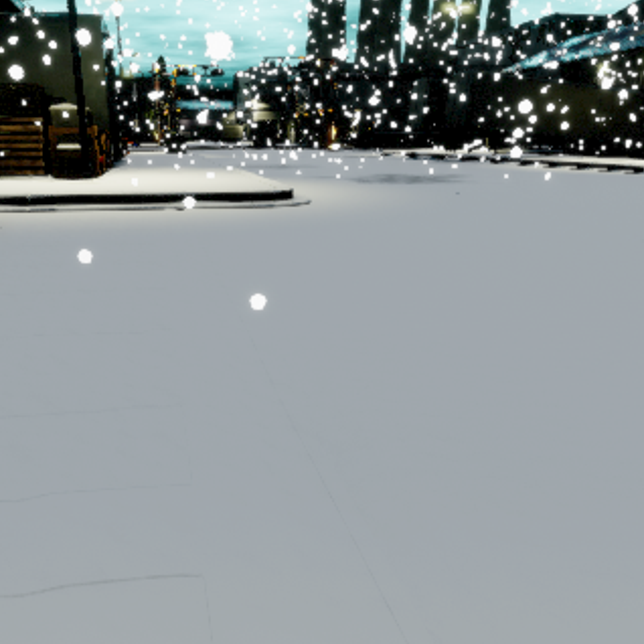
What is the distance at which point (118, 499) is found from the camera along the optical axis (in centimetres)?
230

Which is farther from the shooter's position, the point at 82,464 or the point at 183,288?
the point at 183,288

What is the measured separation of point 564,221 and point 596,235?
64.4 inches

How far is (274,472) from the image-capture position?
257cm

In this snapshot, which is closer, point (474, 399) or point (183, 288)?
point (474, 399)

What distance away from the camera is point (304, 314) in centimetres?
504

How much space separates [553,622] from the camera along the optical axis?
5.95 feet

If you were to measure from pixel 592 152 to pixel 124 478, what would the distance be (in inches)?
1900

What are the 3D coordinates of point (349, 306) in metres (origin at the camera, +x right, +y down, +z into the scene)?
(0.19, -0.10, 5.32)

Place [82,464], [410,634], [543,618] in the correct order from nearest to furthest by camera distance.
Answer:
[410,634] < [543,618] < [82,464]

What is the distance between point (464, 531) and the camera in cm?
225

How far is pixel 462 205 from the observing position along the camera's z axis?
13.9 metres

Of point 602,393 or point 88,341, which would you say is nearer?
point 602,393

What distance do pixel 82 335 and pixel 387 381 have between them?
214 centimetres

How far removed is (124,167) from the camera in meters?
24.4

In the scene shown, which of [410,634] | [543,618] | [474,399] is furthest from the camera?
[474,399]

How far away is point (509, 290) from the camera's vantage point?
602cm

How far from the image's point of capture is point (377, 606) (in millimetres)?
1814

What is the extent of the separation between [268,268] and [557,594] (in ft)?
17.4

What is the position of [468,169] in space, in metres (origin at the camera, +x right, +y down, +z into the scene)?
(6.17, -6.43, 29.92)

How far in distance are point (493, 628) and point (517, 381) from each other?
211 cm

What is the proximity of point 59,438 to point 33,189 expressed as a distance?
40.9ft

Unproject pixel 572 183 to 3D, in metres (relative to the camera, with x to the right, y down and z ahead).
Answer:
(7.36, -4.01, 20.96)
